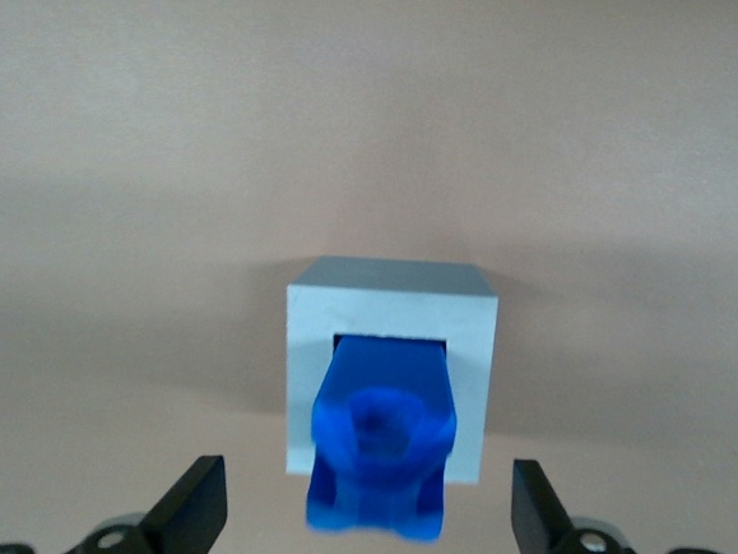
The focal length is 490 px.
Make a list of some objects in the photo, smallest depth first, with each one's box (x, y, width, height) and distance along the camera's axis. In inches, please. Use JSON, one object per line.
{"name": "blue plastic part", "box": [307, 336, 149, 205], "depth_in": 6.6}
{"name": "light blue box", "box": [287, 257, 211, 227], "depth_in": 8.3}

